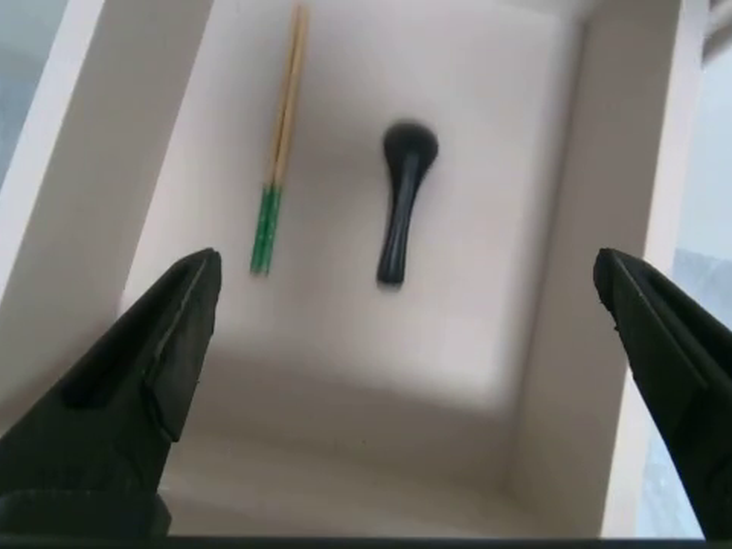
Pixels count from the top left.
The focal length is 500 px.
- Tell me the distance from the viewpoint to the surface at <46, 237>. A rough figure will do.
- 282 mm
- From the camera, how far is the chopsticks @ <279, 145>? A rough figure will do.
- 428 mm
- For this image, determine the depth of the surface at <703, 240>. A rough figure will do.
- 668 mm
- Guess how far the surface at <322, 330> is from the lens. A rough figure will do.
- 407 mm
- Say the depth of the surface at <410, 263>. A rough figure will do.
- 420 mm
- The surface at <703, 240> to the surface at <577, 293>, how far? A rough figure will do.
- 433 mm
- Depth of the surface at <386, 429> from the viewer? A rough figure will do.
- 396 mm
